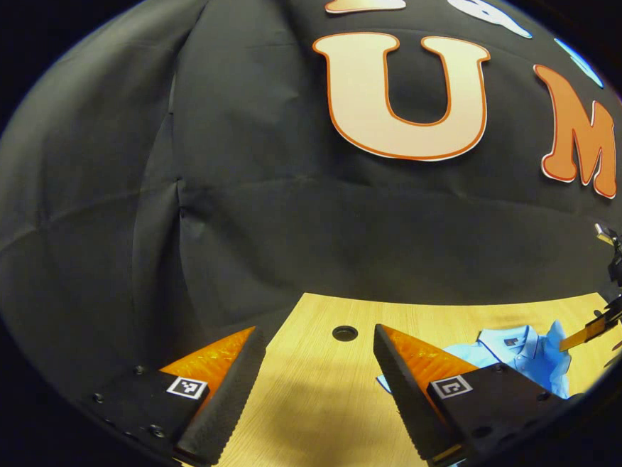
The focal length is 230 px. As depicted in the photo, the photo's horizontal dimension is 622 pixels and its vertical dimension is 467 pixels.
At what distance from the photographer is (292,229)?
0.51 metres

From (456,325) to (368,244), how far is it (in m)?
0.32

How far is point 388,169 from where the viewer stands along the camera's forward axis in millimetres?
397

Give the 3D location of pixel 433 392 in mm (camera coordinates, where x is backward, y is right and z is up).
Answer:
(-58, 47, -71)

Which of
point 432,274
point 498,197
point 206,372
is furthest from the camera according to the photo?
point 432,274

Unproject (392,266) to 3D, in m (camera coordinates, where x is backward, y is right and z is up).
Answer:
(-0.481, 0.182, -0.083)

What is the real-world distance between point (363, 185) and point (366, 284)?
268 mm

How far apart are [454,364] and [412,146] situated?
0.40 m

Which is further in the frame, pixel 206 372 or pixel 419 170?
pixel 419 170

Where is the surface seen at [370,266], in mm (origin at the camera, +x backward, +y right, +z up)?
(-501, 137, -87)

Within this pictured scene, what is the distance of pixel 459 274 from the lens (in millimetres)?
427

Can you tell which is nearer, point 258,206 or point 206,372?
point 206,372

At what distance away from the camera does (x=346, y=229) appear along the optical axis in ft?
1.59

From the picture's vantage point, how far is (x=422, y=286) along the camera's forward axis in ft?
1.55

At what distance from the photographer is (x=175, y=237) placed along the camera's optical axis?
1.457 ft

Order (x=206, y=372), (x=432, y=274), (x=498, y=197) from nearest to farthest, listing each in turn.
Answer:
(x=206, y=372) < (x=498, y=197) < (x=432, y=274)

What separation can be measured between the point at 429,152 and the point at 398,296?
1.251ft

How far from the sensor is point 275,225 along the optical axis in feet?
1.65

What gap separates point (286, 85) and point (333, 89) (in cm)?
10.6

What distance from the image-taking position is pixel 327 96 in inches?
14.57

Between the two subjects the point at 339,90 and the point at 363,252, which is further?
the point at 363,252

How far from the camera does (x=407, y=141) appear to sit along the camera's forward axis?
35.7 centimetres
